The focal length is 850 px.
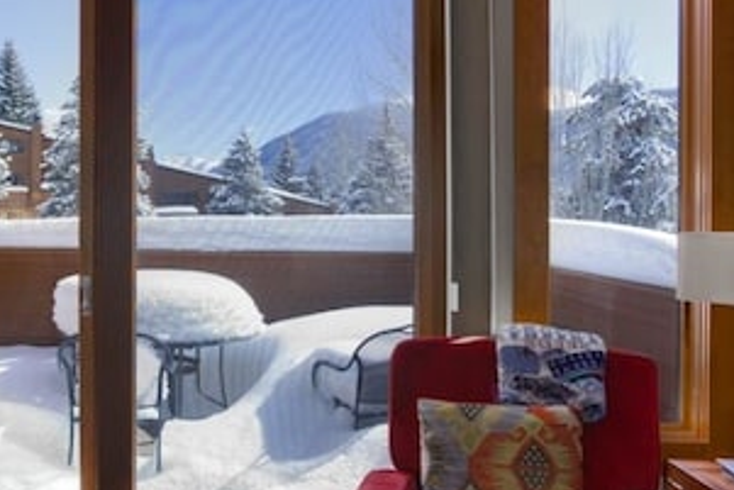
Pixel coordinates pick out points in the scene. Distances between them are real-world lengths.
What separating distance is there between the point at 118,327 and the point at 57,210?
1.52 feet

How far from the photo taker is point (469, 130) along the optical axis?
2.83 meters

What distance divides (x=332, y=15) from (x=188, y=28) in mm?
489

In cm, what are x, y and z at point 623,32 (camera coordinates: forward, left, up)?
(299, -82, 70)

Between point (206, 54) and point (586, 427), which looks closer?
point (586, 427)

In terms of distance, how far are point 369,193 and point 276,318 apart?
1.74 ft

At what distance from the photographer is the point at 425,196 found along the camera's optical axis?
289 cm

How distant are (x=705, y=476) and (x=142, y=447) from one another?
171 centimetres

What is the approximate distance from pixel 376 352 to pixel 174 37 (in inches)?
50.5

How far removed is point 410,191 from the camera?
9.56 ft

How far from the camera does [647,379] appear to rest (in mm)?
2415

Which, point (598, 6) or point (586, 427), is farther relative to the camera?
point (598, 6)

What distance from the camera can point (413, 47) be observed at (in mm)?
2896

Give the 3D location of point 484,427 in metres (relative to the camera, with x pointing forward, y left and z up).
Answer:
(2.25, -0.29, -0.47)

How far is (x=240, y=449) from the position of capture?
290 cm

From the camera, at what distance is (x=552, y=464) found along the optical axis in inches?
88.0

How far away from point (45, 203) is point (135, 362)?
2.09ft

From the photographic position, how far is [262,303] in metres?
2.91

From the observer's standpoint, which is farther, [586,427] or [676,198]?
[676,198]

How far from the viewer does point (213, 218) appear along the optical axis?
2.86 metres

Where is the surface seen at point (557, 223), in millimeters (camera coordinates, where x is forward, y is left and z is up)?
(2938, -602, 72)
